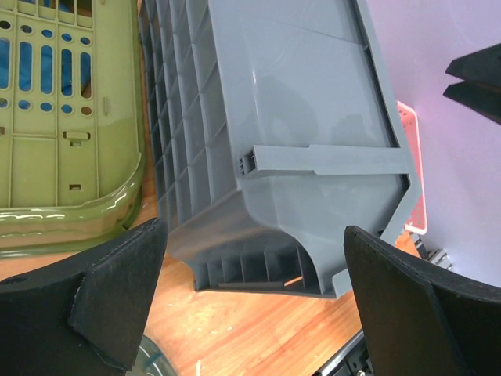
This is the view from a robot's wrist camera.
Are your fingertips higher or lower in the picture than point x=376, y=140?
lower
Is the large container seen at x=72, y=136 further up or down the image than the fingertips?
up
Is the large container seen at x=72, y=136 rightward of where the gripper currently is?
no
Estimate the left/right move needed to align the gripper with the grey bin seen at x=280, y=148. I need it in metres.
right: 0.016 m
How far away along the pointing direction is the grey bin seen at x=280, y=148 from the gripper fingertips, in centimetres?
6.7 cm
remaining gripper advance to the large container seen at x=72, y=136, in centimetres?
12.6 cm
